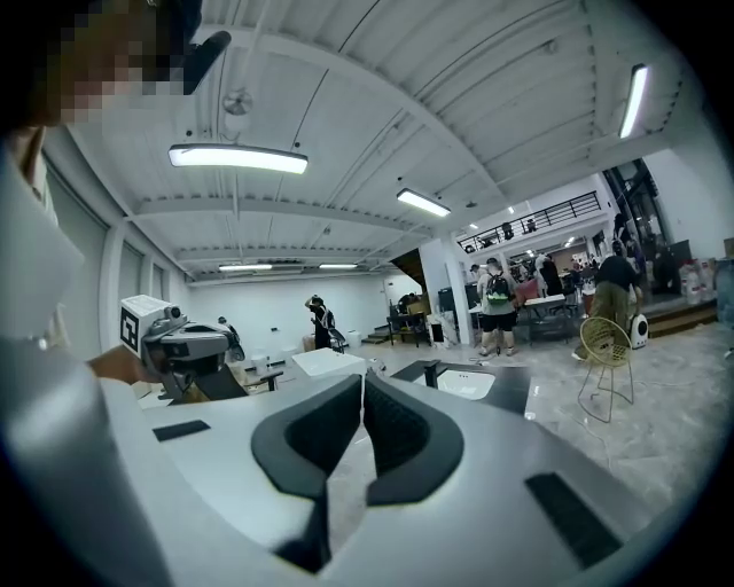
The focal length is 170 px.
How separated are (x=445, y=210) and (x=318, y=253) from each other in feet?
10.396

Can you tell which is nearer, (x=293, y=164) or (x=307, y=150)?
(x=293, y=164)

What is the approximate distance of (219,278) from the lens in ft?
13.672

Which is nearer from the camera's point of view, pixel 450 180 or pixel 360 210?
pixel 450 180

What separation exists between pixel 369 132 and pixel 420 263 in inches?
174.10

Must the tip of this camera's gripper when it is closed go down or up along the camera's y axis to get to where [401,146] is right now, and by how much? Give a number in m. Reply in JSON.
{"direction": "up", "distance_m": 1.722}

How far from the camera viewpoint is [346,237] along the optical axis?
4089 mm

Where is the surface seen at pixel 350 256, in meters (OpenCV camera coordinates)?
(-0.510, -1.039, 4.918)

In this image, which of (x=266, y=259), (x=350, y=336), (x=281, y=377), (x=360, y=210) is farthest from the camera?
(x=350, y=336)

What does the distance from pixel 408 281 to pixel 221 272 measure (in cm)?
617.8

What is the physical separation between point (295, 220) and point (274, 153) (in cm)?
180.8

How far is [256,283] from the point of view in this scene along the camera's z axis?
4837mm

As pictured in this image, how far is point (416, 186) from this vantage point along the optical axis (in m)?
2.443

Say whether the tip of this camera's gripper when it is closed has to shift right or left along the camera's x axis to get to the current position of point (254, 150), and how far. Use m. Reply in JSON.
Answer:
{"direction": "left", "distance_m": 0.918}

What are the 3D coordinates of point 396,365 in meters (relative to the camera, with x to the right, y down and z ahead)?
(0.590, 1.530, 3.476)

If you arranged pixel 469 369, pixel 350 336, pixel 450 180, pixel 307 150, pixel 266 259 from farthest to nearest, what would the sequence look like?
pixel 350 336, pixel 266 259, pixel 450 180, pixel 307 150, pixel 469 369

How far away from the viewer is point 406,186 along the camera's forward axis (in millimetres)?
2416

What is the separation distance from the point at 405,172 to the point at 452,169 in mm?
713

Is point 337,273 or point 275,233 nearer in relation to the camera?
point 275,233

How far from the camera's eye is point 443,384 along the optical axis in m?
0.935

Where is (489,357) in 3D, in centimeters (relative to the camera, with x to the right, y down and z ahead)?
(211.3, 113.3, 258.5)

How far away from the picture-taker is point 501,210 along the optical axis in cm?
278.2

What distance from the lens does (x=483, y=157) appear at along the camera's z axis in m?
1.785

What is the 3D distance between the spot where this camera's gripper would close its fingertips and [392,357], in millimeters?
4236

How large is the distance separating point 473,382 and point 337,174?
251.9 cm

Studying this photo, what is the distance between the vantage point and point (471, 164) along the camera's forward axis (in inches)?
67.60

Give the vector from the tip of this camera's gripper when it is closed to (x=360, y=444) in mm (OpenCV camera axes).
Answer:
(-63, 1379, 1226)
